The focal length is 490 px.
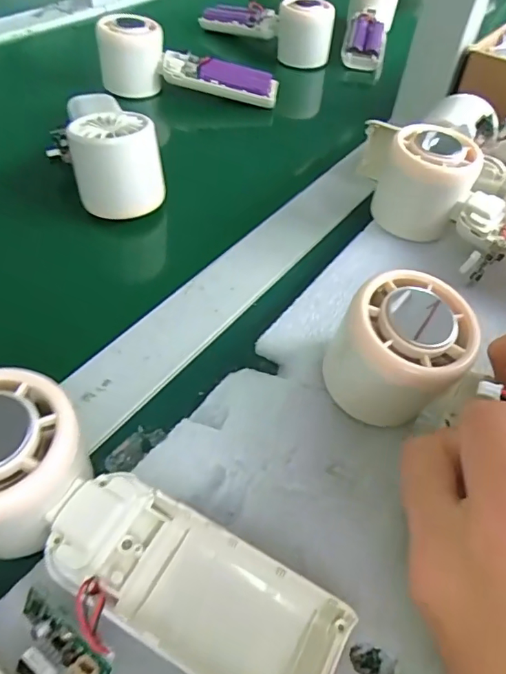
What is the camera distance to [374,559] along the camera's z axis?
19.7 cm

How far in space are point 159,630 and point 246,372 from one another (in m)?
0.12

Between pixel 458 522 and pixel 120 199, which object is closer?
pixel 458 522

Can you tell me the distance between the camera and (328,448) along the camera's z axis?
8.93 inches

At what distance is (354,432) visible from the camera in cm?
23.3

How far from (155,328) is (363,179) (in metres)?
0.22

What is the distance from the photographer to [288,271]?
1.019ft

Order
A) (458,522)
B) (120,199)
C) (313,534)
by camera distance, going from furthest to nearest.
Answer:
1. (120,199)
2. (313,534)
3. (458,522)

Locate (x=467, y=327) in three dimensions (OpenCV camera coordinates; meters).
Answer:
(0.092, -0.004, 0.209)

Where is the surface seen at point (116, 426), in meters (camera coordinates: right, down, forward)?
(-0.066, 0.043, 0.237)

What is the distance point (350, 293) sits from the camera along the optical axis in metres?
0.29

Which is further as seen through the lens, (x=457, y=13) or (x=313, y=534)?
(x=457, y=13)

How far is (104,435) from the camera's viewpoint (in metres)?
0.23

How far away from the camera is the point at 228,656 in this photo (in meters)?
0.17

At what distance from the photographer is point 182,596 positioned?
0.583 ft

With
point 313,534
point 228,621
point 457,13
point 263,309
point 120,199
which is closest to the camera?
point 228,621

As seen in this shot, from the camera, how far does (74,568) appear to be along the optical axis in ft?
0.55

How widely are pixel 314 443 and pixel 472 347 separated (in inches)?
3.18

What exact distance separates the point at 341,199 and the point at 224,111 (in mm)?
177

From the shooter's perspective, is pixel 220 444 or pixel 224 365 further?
pixel 224 365

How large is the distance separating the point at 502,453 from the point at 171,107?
0.44m

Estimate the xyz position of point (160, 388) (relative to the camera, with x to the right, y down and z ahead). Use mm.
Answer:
(-47, 26, 253)

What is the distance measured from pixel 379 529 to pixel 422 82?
90.9cm
